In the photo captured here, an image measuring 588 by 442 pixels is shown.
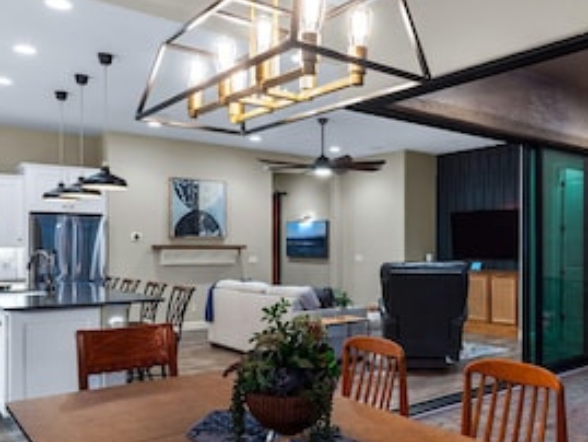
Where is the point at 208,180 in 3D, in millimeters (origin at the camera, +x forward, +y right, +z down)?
(9179, -1196, -598)

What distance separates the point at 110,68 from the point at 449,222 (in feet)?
19.3

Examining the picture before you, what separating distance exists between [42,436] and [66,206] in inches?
268

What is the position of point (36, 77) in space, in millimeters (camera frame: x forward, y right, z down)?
(6044, -2357, -1343)

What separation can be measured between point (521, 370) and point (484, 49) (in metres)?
1.94

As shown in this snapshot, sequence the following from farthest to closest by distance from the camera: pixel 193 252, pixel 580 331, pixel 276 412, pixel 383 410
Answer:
pixel 193 252
pixel 580 331
pixel 383 410
pixel 276 412

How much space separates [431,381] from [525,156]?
90.3 inches

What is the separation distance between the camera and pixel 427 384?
17.2ft

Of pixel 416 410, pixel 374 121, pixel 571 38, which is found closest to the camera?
pixel 571 38

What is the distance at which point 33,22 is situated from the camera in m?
4.60

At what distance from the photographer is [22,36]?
4898 millimetres

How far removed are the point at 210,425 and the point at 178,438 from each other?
0.37ft

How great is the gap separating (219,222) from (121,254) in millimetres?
1504

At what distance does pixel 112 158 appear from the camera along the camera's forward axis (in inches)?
332

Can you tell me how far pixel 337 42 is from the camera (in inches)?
159

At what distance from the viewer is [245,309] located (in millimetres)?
6740

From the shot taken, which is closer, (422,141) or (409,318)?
(409,318)

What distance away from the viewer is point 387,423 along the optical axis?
1886 mm

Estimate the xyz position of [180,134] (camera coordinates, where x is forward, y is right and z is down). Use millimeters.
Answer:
(8792, -1535, -1227)

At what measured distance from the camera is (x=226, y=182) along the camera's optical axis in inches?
368

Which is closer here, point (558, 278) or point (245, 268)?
point (558, 278)

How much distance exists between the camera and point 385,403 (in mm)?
2201

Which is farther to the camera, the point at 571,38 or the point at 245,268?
the point at 245,268
